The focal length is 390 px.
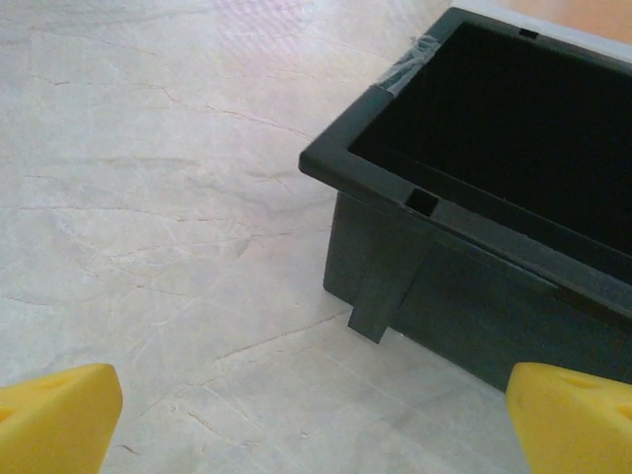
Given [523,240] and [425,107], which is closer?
[523,240]

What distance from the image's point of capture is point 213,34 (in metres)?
0.294

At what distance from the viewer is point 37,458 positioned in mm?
67

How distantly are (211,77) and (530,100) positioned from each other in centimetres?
19.3

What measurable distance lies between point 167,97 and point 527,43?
7.84 inches

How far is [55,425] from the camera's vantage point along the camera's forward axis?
2.81 inches

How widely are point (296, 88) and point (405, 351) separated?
0.603 ft

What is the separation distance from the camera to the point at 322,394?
5.60 inches

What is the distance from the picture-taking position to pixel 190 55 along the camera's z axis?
27.4 centimetres

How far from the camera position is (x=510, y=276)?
0.291ft

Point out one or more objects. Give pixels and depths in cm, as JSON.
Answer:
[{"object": "black bin", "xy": [464, 277], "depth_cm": 11.0}]

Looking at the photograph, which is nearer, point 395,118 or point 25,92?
point 395,118

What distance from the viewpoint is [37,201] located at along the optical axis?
187mm

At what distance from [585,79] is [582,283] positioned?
0.108 m

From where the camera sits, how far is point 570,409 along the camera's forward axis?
72 mm

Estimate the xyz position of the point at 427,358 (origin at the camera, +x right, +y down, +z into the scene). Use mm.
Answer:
(46, 48, 152)

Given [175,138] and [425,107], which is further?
[175,138]

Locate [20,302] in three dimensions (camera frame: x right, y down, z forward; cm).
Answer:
(-11.8, 2.6, 15.6)
